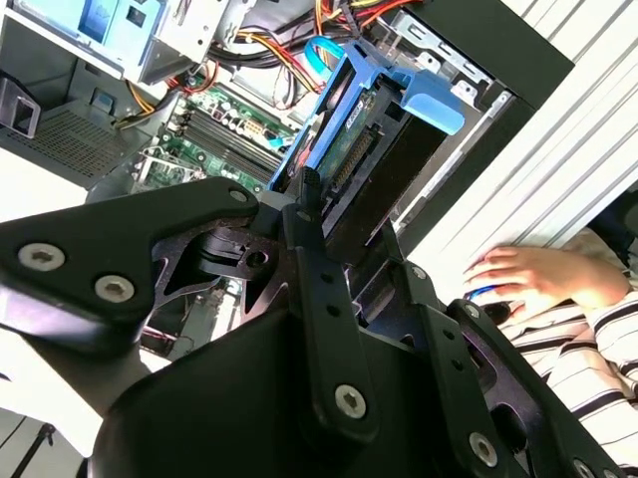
Operator: I want to know how far the surface at (549, 280) is from the camera.
A: 30.9 in
B: 12.2 in
C: 19.5 in
D: 7.7 in
Robot: C: 19.5 in
Operator: Relative to the surface at (445, 351), how far back does the surface at (524, 316) sit?
A: 29.2 in
B: 49.3 in
C: 83.1 in
D: 17.3 in
Robot: D: 17.3 in
Operator: Next, the distance between the surface at (524, 316) and the surface at (393, 166).
A: 86.9 in
B: 41.1 in
C: 183.7 in
D: 19.4 in
Robot: D: 19.4 in
Operator: How far off is the surface at (634, 404) from whoever took this picture?
A: 216.2 in
B: 22.4 in
C: 101.6 in
D: 47.7 in
Robot: B: 22.4 in
Operator: Find the distance between the surface at (189, 267) and the camera.
A: 2.0 in
B: 4.3 in
Robot: B: 4.3 in
Operator: Is the surface at (393, 166) further away from the camera than the surface at (542, 138)?
A: Yes
B: No
Robot: B: No
Operator: How far apart, point to point, are the surface at (189, 267) and the surface at (549, 280)?
A: 12.6 in
B: 20.0 in
Robot: B: 20.0 in
